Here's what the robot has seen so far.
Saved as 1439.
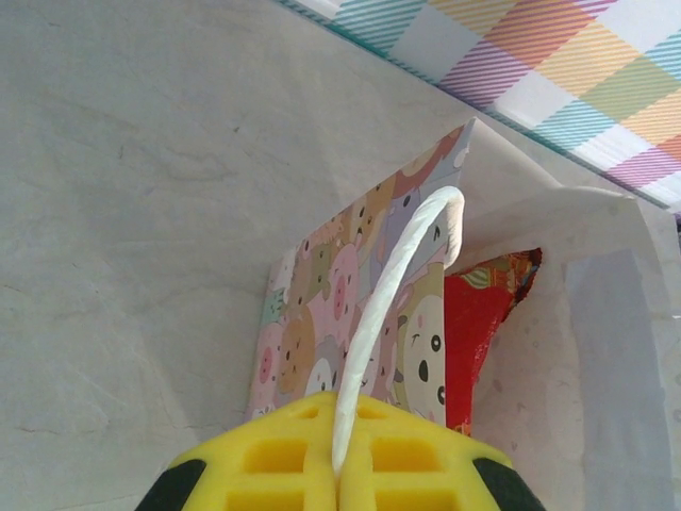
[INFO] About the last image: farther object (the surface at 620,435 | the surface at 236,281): surface at 236,281
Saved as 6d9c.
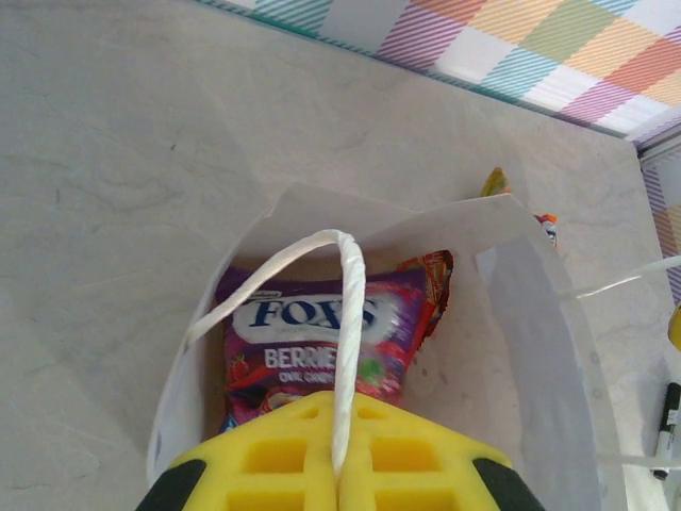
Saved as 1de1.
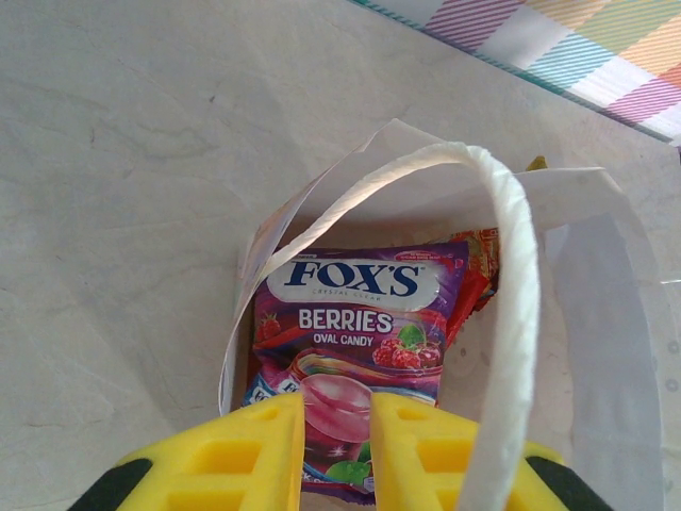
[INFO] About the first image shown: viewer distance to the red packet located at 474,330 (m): 0.242
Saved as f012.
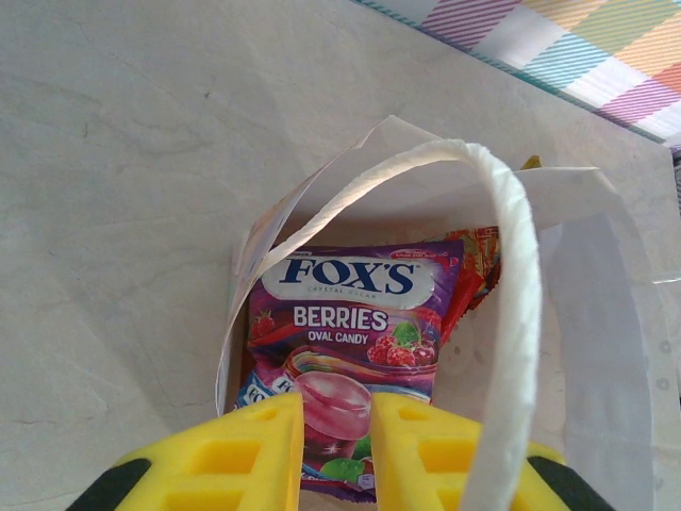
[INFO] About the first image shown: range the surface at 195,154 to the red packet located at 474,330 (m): 0.305
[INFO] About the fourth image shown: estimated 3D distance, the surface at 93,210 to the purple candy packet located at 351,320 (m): 0.252
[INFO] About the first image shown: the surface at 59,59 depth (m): 0.374
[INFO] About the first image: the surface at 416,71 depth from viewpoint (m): 0.591
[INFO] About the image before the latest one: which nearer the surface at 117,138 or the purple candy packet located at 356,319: purple candy packet located at 356,319
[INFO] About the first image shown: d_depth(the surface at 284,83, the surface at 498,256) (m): 0.198
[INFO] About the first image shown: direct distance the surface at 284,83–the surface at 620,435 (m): 0.440
